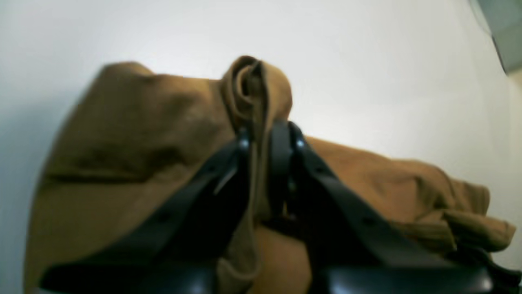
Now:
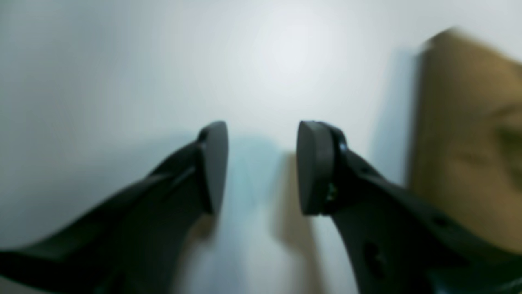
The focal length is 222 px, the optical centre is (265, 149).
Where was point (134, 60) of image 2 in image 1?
out of view
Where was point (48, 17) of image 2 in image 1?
out of view
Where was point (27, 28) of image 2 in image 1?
out of view
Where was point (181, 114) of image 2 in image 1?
out of view
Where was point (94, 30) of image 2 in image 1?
out of view
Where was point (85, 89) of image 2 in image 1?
out of view
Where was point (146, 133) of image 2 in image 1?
out of view
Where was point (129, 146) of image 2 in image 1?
out of view
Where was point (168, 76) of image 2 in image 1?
out of view
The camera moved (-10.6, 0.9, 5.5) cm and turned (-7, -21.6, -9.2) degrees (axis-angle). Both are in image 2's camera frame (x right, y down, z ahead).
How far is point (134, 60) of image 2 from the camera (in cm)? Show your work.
In image 1: out of view, so can't triangulate
Depth by eye ≈ 14.4 cm
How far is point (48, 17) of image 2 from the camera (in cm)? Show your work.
In image 1: out of view, so can't triangulate
Depth by eye ≈ 14.9 cm
